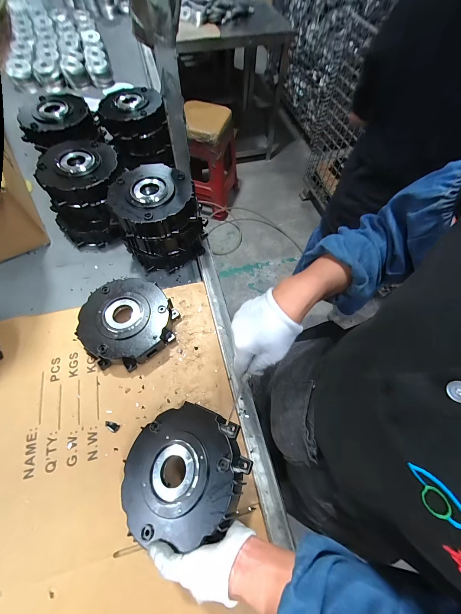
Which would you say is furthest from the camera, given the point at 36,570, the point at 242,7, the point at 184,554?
the point at 242,7

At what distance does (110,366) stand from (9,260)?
0.370m

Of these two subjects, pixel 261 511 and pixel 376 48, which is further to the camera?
pixel 376 48

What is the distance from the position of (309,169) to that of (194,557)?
85.15 inches

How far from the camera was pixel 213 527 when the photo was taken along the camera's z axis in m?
0.305

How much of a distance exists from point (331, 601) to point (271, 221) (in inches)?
72.67

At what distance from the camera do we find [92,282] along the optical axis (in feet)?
1.921

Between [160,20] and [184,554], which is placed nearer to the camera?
[184,554]

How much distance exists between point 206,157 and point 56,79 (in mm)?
685

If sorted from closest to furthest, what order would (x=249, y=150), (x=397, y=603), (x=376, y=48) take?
(x=397, y=603) → (x=376, y=48) → (x=249, y=150)

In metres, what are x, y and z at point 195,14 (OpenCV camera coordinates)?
(-0.169, -1.422, 1.220)

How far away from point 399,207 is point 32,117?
829mm

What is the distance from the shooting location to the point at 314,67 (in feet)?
6.838

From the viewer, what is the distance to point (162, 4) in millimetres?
424

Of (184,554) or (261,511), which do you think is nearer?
(184,554)

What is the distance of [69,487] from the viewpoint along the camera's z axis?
0.402 m

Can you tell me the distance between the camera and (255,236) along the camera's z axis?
1724 mm

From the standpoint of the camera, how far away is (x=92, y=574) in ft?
1.175

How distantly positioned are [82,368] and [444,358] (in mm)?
538

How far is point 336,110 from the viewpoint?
1669 mm

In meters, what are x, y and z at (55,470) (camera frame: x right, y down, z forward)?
(-0.285, 0.267, 0.410)

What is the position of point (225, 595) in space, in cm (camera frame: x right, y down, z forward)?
(-0.6, 31.3, 27.3)

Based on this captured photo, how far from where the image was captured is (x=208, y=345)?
512mm
